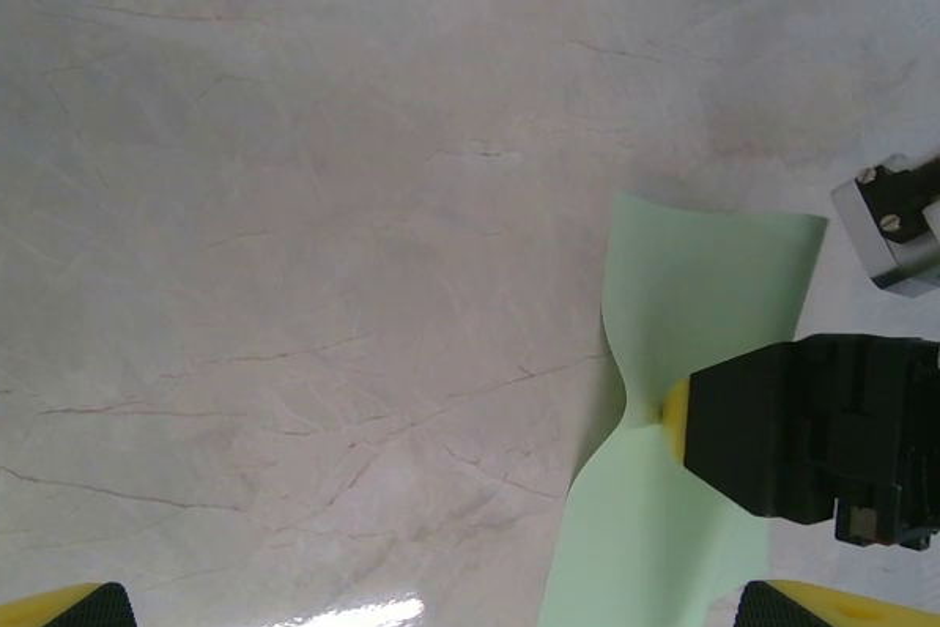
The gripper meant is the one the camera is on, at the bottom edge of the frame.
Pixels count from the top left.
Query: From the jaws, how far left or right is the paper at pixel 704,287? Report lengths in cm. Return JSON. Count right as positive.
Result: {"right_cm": 12.8}
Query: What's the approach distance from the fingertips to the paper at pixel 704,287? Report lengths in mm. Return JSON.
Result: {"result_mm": 206}
